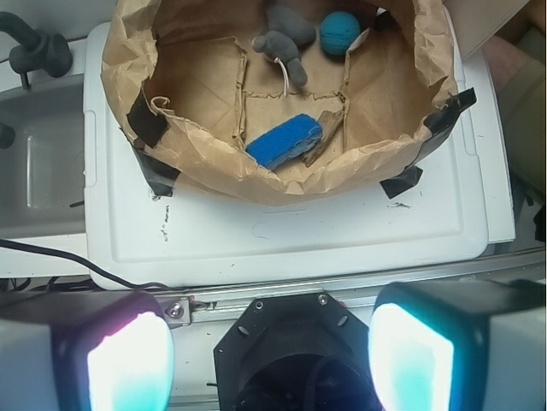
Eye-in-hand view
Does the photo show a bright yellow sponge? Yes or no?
no

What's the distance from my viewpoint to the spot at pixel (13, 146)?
11.9 in

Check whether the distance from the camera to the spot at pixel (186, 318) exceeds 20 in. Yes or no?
no

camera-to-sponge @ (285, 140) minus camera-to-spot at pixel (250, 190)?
3.4 in

